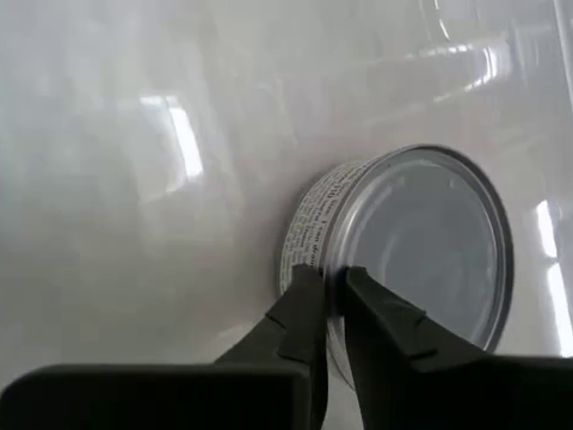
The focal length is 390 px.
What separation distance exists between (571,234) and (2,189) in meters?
0.240

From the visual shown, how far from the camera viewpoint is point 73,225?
0.330 feet

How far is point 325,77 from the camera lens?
13.4cm

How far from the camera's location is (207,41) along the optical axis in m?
0.117

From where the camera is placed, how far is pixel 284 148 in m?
0.127

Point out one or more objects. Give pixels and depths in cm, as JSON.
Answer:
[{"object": "silver-topped tin", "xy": [410, 258], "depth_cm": 11.3}]

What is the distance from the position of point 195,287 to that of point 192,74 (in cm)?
6.3

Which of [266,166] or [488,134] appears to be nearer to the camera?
[266,166]

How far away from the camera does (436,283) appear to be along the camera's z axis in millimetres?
118

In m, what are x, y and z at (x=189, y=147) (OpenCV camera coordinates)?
(-0.029, -0.020, 0.114)

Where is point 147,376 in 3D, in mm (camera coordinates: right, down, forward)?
(-12, 14, 34)

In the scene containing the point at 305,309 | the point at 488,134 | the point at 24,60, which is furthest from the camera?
the point at 488,134

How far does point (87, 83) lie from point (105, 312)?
6.1 cm

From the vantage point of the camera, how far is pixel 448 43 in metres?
0.160

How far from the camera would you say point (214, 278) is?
11.6 cm

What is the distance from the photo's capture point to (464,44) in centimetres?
16.5

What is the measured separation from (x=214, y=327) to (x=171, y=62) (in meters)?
0.079
